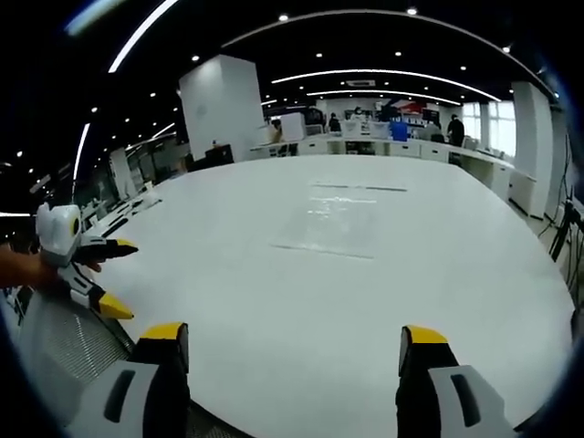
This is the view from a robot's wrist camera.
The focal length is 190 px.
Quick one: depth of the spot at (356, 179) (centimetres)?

Around 61.2 centimetres.

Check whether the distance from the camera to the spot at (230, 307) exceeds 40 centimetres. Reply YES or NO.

NO

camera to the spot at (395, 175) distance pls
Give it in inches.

Its depth is about 24.6 inches.

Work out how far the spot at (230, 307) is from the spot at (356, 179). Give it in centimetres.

Just about 56.2 centimetres.

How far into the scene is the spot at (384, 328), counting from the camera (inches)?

The depth is 6.6 inches.

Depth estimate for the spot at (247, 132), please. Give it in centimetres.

That's 280.8 centimetres.

